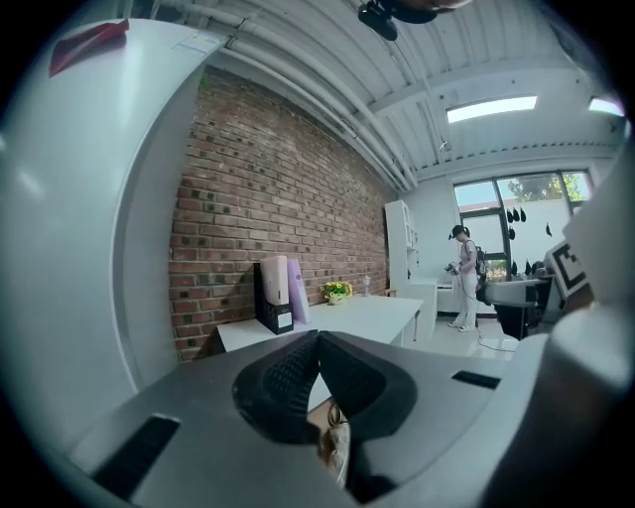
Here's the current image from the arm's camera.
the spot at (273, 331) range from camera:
0.61 m
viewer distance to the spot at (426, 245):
2.68 m
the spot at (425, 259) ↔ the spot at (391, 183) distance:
1.73 m
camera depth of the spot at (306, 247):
1.09 m
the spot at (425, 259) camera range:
2.68 m
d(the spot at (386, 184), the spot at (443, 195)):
1.28 m
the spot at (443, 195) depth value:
2.46 m
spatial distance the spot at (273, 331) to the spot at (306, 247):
0.63 m
